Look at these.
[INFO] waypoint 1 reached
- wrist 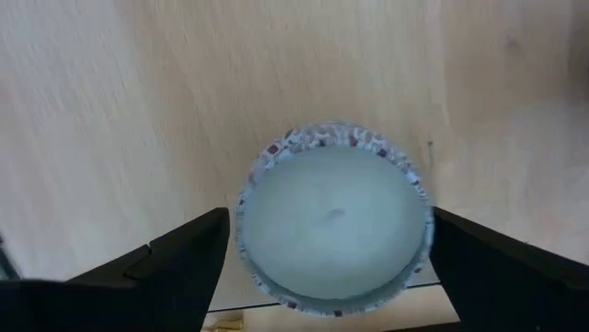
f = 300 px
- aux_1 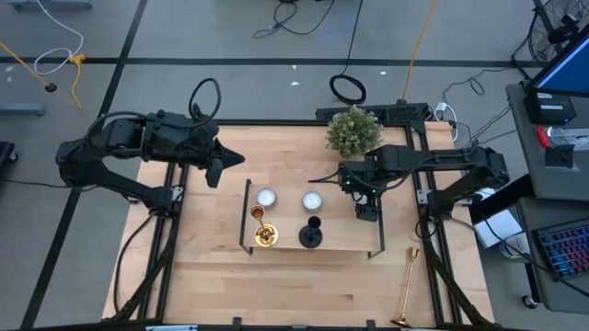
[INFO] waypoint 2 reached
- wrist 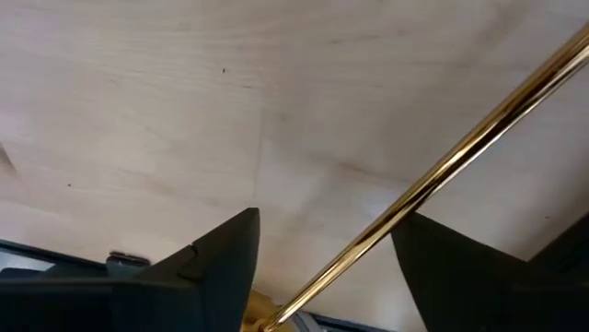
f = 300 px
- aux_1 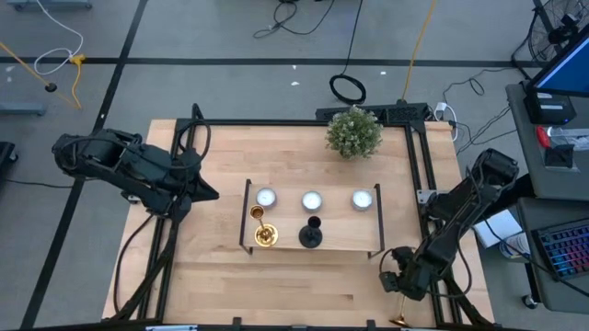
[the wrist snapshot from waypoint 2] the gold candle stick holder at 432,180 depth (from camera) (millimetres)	89
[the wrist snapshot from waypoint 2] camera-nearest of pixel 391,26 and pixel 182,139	pixel 391,26
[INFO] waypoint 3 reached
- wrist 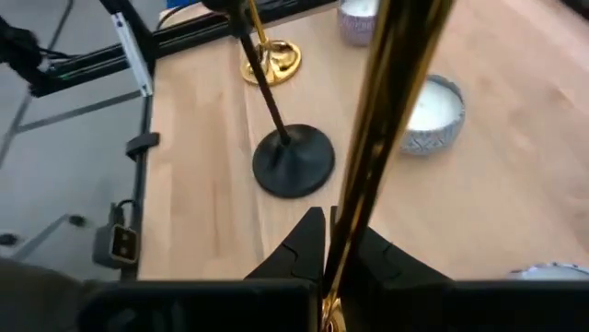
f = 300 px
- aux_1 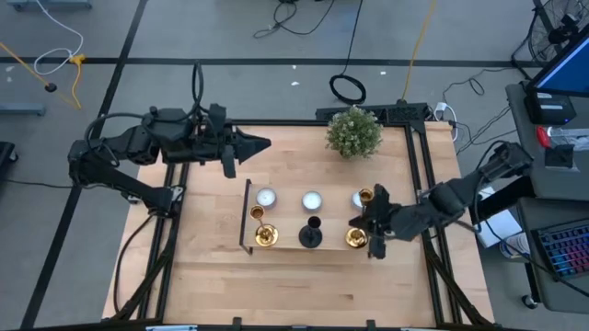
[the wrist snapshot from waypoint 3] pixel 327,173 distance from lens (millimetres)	231
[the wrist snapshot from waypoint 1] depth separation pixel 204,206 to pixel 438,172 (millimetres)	145
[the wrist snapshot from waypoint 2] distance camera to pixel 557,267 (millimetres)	129
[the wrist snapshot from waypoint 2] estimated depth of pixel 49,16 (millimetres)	96
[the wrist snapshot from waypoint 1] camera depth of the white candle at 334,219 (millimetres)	91
